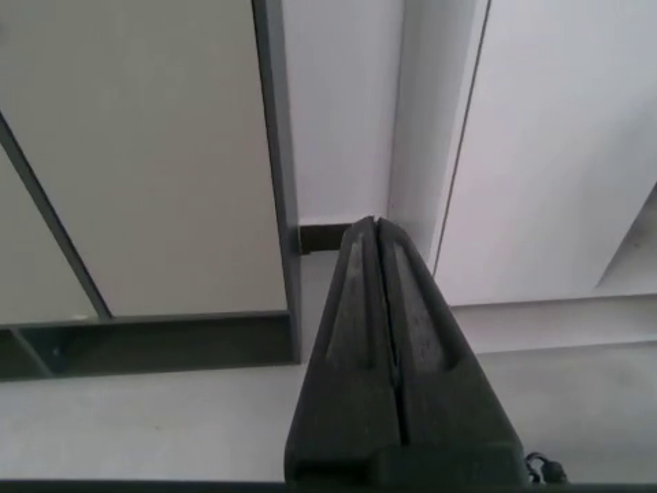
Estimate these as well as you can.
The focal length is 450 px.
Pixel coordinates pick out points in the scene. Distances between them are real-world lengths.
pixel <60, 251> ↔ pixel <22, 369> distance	26.3 cm
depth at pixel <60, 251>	45.9 cm
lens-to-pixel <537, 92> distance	37.7 cm
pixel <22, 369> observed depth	61.0 cm
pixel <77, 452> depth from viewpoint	55.2 cm
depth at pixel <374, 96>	62.3 cm
